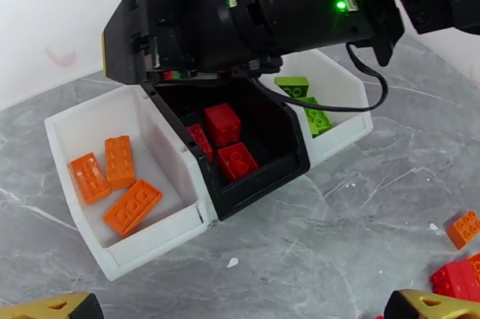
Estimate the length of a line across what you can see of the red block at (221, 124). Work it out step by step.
Real size ≈ 4.0 cm
Edge pixels: (208, 129), (239, 120)
Size in the image = √((239 − 208)² + (129 − 120)²) = 32 px
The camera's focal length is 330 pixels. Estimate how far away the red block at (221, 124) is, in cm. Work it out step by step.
Depth = focal length × real size / size in the image = 330 × 4.0 / 32 = 41.2 cm
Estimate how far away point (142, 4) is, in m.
0.163
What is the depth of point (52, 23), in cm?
42.2
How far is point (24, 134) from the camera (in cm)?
39.7
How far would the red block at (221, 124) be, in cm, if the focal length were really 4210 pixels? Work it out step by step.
Depth = focal length × real size / size in the image = 4210 × 4.0 / 32 = 526.2 cm
